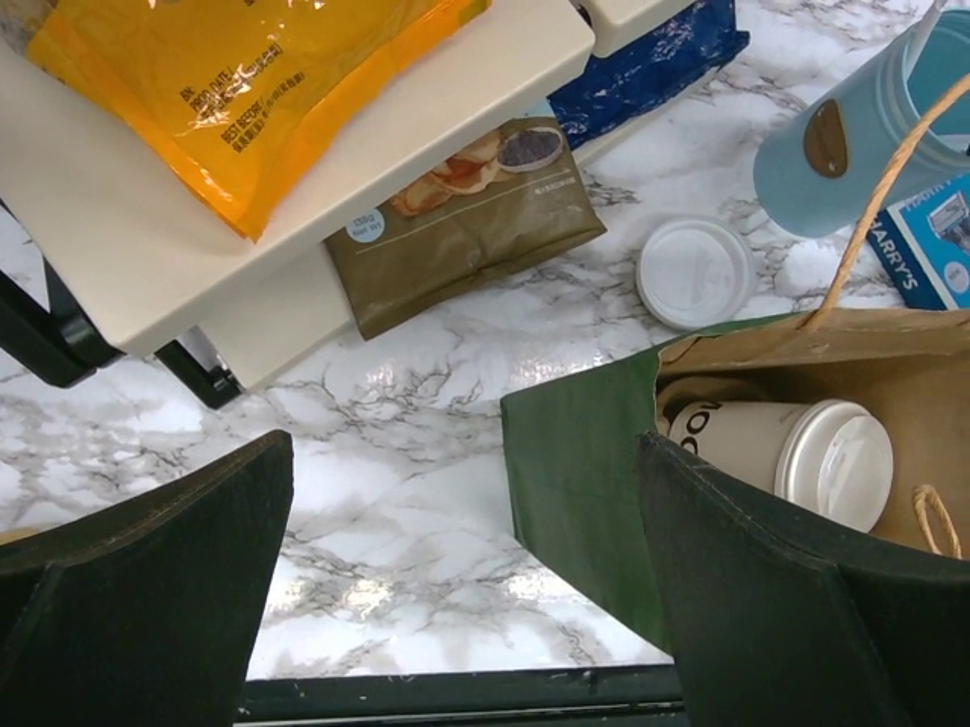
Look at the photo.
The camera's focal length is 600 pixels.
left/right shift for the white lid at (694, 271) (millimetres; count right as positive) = 174
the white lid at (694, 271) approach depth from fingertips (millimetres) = 289
